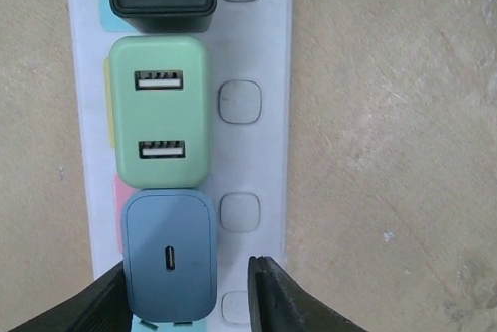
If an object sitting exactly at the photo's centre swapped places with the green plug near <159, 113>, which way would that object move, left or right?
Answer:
left
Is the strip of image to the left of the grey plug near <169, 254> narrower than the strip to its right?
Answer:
yes
